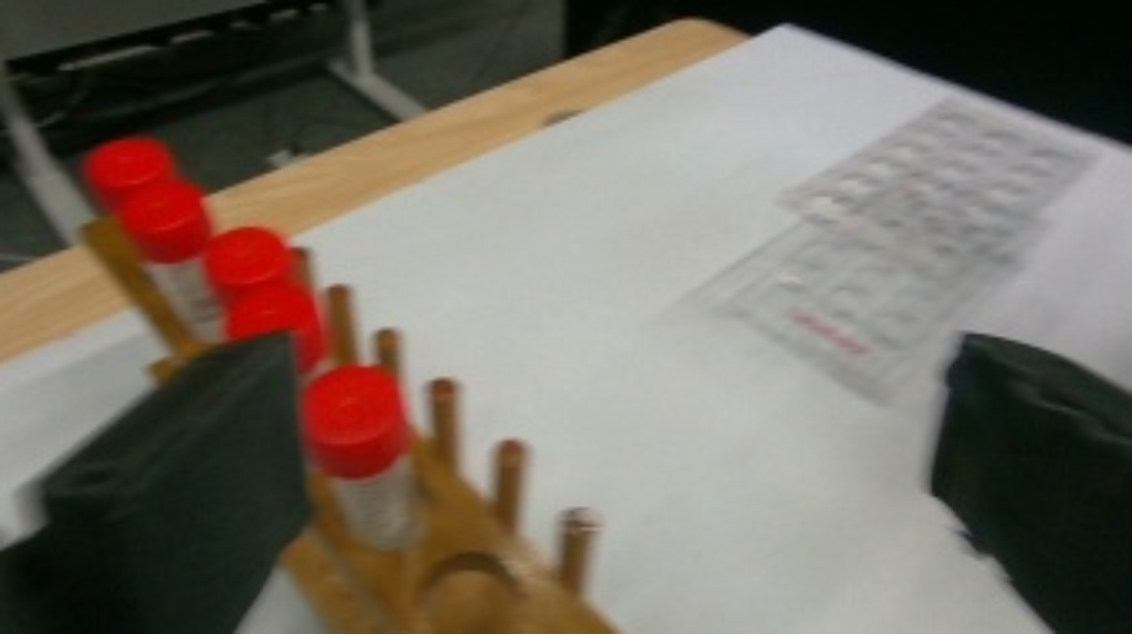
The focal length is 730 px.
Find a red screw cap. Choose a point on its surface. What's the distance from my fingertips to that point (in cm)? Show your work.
Where the fingertips would meet: at (617, 382), depth: about 11.2 cm
Red screw cap: at (165, 221), depth: about 17.6 cm
Ahead = object depth - fingertip depth = 17.6 - 11.2 = 6.4 cm
Right of the fingertips: about -10.4 cm
Down from the fingertips: about -3.5 cm
Straight-line distance = sqrt(ahead^2 + right^2 + down^2) = sqrt(6.4^2 + (-10.4)^2 + (-3.5)^2) = 12.7 cm
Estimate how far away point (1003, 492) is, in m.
0.077
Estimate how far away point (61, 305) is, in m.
0.369
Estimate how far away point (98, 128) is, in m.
1.627
